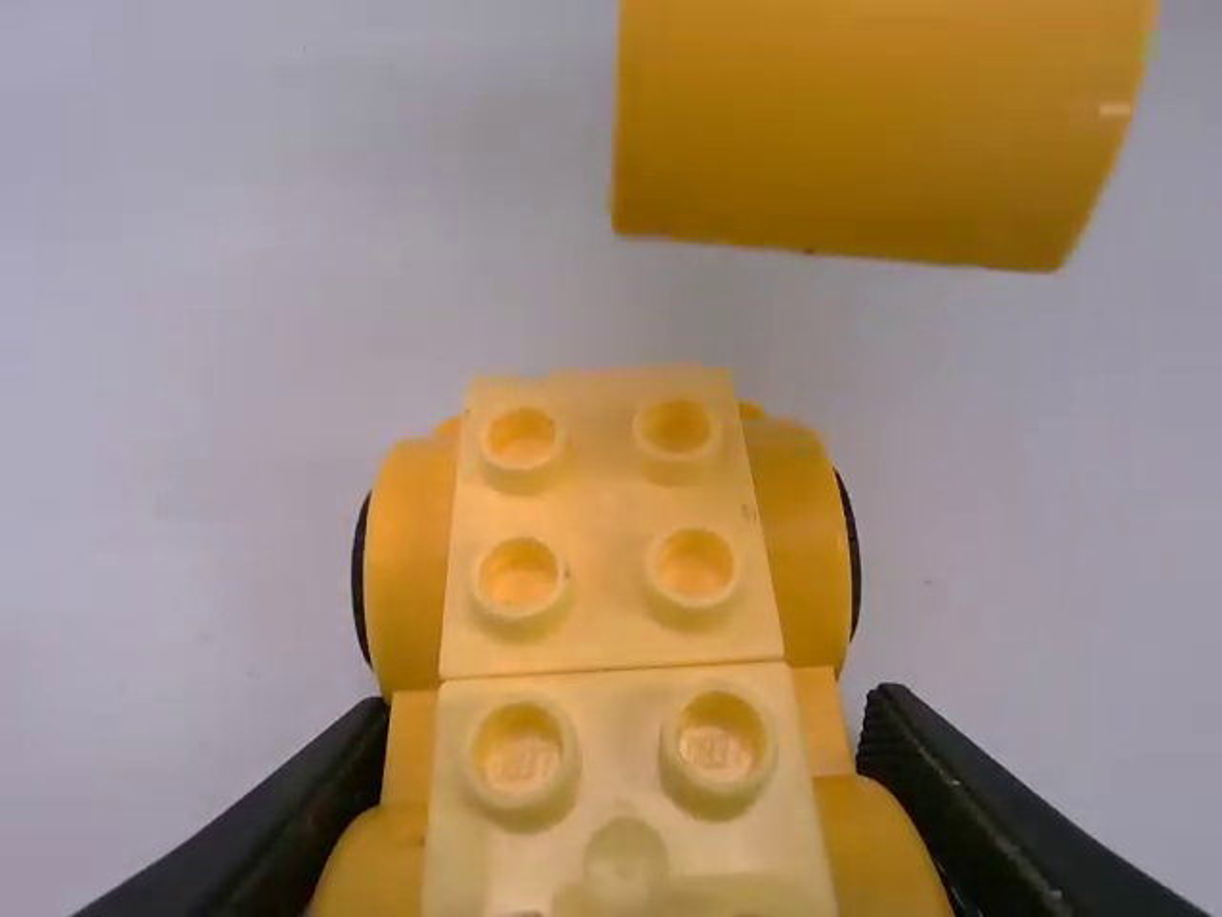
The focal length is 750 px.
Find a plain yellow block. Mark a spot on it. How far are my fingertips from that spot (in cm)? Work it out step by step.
Where the fingertips would meet: pixel (631, 736), depth: about 9.5 cm
Plain yellow block: pixel (860, 125), depth: about 4.8 cm
Ahead = object depth - fingertip depth = 4.8 - 9.5 = -4.7 cm
Right of the fingertips: about 1.4 cm
Down from the fingertips: about -5.6 cm
Straight-line distance = sqrt(ahead^2 + right^2 + down^2) = sqrt((-4.7)^2 + 1.4^2 + (-5.6)^2) = 7.4 cm
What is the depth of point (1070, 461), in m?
0.134
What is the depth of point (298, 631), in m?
0.116
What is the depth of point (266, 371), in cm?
14.5
